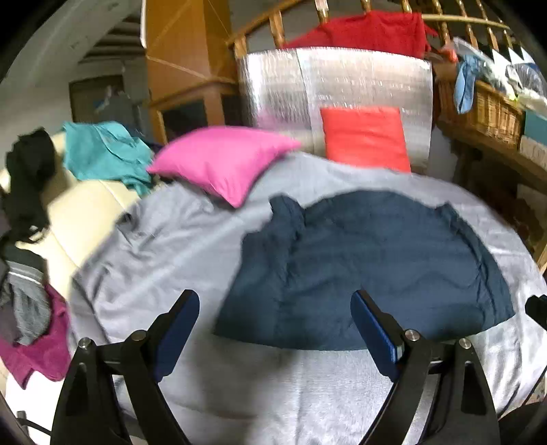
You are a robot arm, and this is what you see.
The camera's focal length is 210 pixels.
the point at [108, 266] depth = 39.6 cm.
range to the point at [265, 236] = 34.0 cm.
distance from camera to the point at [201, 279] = 36.0 cm.
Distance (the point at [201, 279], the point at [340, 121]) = 89.2 cm.
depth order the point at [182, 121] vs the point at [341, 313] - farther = The point at [182, 121].
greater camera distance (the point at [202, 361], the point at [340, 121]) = The point at [340, 121].
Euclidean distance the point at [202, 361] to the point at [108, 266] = 36.2 cm.
